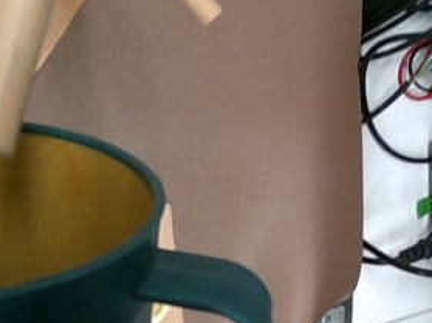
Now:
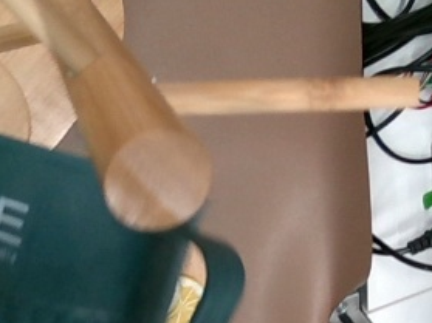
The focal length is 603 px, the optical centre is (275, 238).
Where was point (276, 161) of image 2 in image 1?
[262, 136]
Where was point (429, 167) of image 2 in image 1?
[425, 169]
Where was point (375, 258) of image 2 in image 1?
[364, 268]
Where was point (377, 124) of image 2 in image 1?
[372, 109]
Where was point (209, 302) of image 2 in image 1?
moved
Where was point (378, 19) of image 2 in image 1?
out of view
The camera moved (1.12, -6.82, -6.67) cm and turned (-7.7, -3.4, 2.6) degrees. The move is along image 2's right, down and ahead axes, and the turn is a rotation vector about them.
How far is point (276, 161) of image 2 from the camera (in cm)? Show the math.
Match in image 1: (262, 136)
Lens distortion: small
With the camera's turn undone = (262, 136) rotated by (7.7, 3.4, -2.6) degrees = (291, 50)
Shift in y = 50 - 161 = -111 px
Pixels from centre = 50 - 238 = -188 px
Depth = (focal length · move down - pixels from centre · move ahead) / shift = (603 · (-6.82) - (-188) · (-6.67)) / (-111) = (-4112.46 - 1253.96) / (-111) = -5366.42 / (-111) = 48.3 cm
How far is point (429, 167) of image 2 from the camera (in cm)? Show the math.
Match in image 1: (425, 169)
Lens distortion: small
With the camera's turn undone = (425, 169) rotated by (7.7, 3.4, -2.6) degrees = (463, 75)
Shift in y = 75 - 167 = -92 px
Pixels from centre = 75 - 238 = -163 px
Depth = (focal length · move down - pixels from centre · move ahead) / shift = (603 · (-6.82) - (-163) · (-6.67)) / (-92) = (-4112.46 - 1087.21) / (-92) = -5199.67 / (-92) = 56.5 cm
